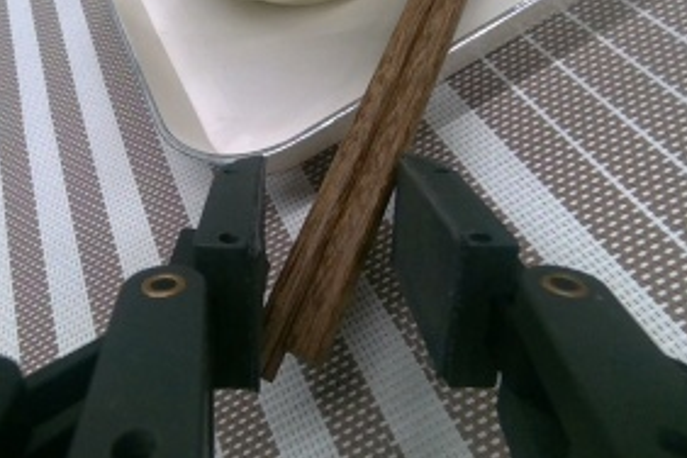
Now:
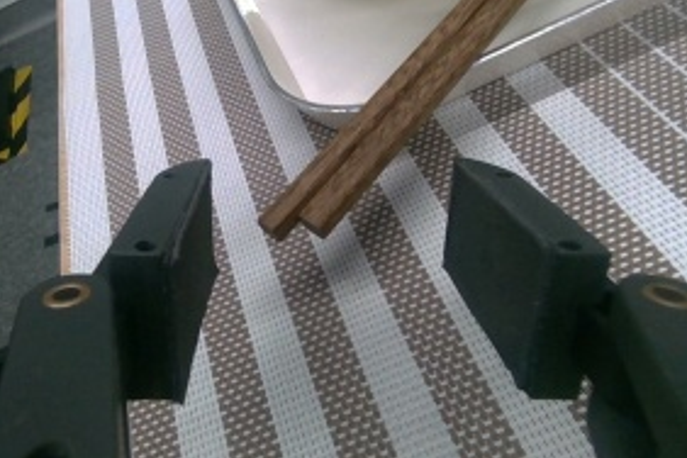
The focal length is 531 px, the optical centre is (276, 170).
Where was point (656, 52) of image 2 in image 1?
[556, 64]
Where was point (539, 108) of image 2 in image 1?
[444, 133]
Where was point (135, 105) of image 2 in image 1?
[37, 155]
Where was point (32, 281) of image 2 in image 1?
out of view
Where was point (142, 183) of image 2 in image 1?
[46, 244]
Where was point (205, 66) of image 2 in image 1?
[108, 107]
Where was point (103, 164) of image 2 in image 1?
[5, 225]
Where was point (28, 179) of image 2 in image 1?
out of view
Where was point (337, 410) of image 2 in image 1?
out of view
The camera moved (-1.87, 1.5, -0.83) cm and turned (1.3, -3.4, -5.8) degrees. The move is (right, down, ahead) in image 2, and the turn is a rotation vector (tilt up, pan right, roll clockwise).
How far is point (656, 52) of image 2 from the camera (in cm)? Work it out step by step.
Match in image 1: (556, 64)
Lens distortion: small
Without the rotation = (556, 64) rotated by (-1.3, 3.4, 5.8) degrees = (606, 104)
Shift in y = 104 - 52 = 52 px
Pixels from centre = 104 - 170 = -66 px
Depth = (focal length · move down - pixels from centre · move ahead) / shift = (531 · 1.5 - (-66) · (-0.83)) / 52 = (796.5 - 54.78) / 52 = 741.72 / 52 = 14.3 cm
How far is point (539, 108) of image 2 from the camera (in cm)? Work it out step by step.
Match in image 1: (444, 133)
Lens distortion: small
Without the rotation = (444, 133) rotated by (-1.3, 3.4, 5.8) degrees = (481, 164)
Shift in x = 481 - 539 = -58 px
Pixels from centre = 481 - 276 = 205 px
Depth = (focal length · move right - pixels from centre · move ahead) / shift = (531 · (-1.87) - 205 · (-0.83)) / (-58) = (-992.97 - (-170.15)) / (-58) = -822.82 / (-58) = 14.2 cm
